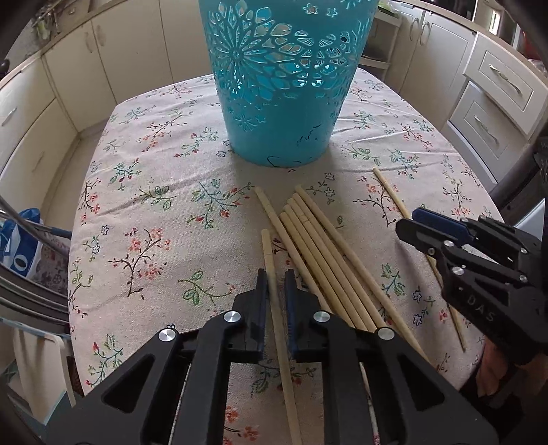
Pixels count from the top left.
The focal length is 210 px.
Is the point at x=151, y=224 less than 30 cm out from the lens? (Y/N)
Y
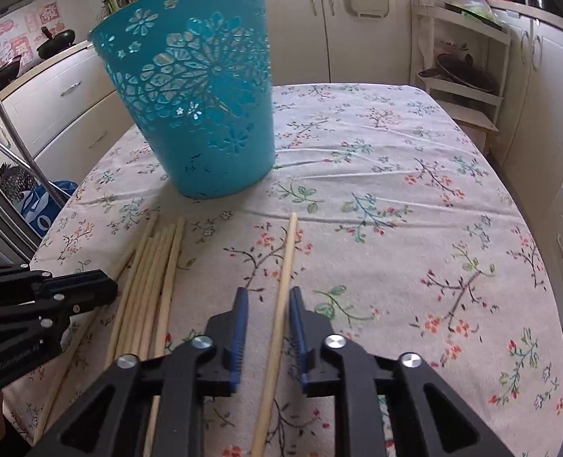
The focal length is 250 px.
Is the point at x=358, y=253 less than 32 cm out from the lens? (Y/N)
Y
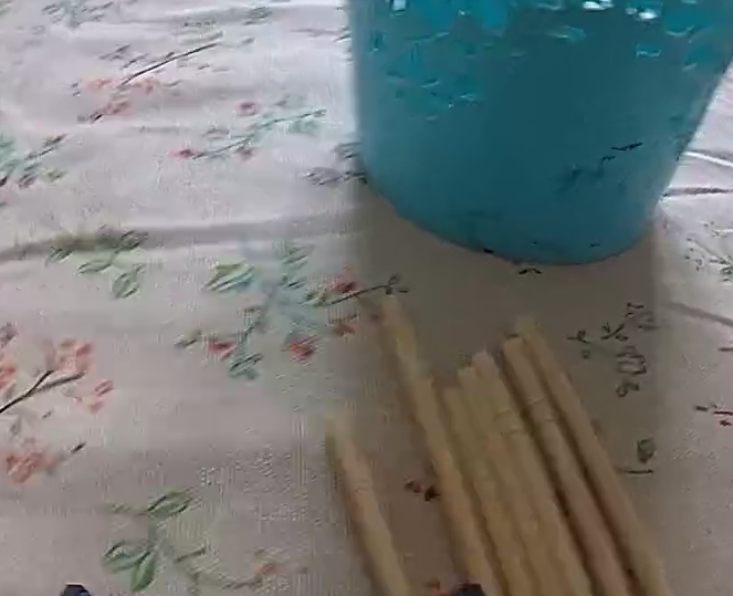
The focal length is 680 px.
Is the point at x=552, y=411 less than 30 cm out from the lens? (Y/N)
Y
